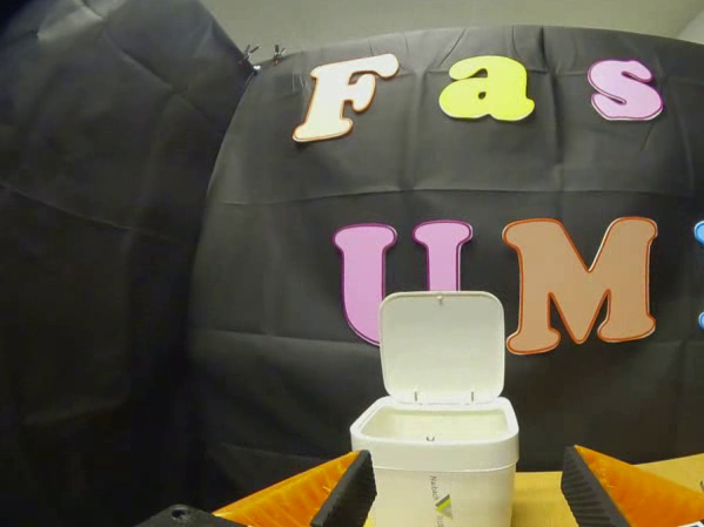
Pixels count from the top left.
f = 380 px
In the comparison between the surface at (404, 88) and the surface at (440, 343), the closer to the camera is the surface at (440, 343).
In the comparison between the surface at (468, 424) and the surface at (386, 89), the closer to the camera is the surface at (468, 424).
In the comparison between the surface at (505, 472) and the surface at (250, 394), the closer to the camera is the surface at (505, 472).
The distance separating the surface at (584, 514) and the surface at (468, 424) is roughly 46.4 centimetres.
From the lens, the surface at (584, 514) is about 7.9 centimetres away.
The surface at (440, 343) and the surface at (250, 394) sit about 57.3 centimetres from each other.
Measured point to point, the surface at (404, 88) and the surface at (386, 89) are 5.1 centimetres apart.
